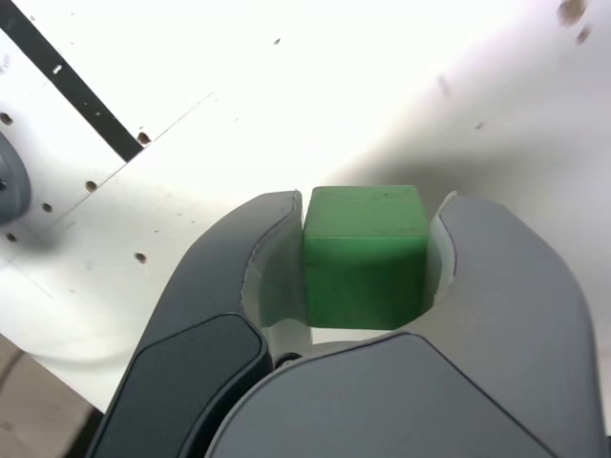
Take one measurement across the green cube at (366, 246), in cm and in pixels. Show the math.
Physical size ≈ 5.1 cm
Endpoints: (366, 187), (366, 328)
Apparent size = 328 − 187 = 141 px
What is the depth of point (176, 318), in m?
0.077
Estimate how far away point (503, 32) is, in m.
0.187
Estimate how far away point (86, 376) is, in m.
0.408
